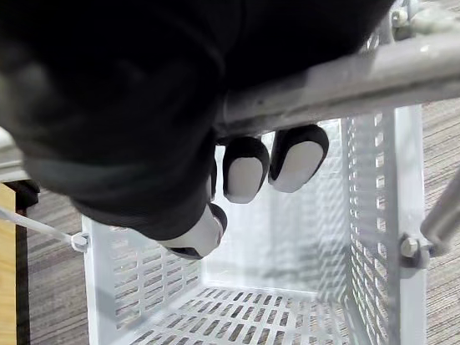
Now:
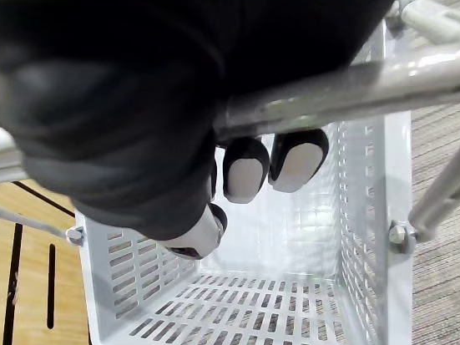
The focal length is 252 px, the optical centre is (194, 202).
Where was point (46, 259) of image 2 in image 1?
out of view
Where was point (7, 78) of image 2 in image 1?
on the gripper
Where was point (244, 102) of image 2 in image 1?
on the gripper
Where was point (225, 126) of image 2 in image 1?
on the gripper
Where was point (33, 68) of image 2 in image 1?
on the gripper
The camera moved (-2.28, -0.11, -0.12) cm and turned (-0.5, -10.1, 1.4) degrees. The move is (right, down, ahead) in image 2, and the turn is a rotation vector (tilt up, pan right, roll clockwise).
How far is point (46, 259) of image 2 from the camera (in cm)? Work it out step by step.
Same point in image 1: out of view, so can't triangulate
Depth by eye ~ 60.5 cm
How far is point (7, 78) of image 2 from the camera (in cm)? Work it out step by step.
Same point in image 1: it moves with the camera, so can't triangulate
Depth by eye ~ 4.2 cm
